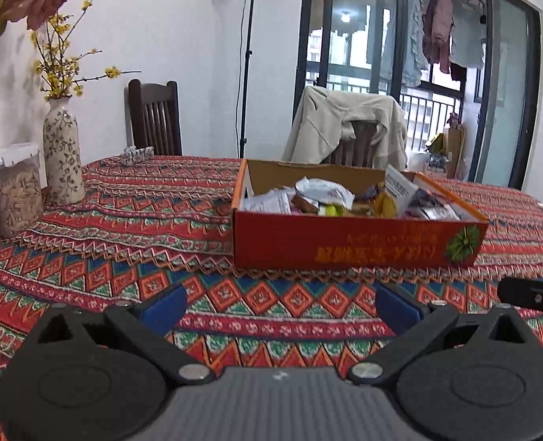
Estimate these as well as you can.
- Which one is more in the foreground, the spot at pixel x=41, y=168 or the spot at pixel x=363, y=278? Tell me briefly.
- Going with the spot at pixel x=363, y=278.
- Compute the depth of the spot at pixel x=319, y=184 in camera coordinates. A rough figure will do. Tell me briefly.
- 405 millimeters or so.
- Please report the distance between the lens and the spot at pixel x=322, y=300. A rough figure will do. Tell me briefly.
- Roughly 283 millimeters from the viewpoint.
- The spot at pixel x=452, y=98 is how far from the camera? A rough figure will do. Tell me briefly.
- Roughly 3413 millimeters from the viewpoint.
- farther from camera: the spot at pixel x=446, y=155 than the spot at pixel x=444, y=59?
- Yes
